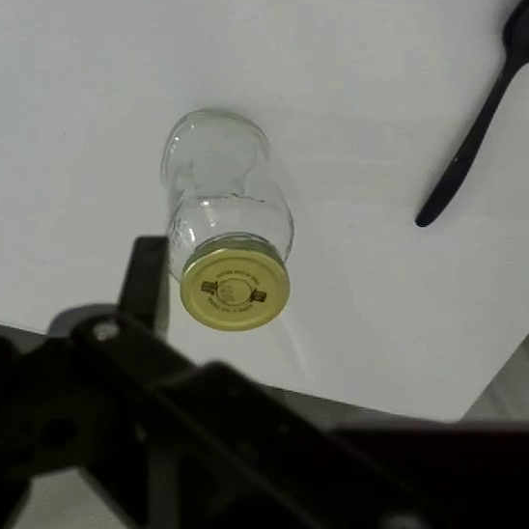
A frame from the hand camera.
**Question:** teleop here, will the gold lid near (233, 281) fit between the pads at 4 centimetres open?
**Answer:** No.

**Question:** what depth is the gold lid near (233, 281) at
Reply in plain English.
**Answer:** The gold lid near (233, 281) lies at roughly 41.3 centimetres from the camera.

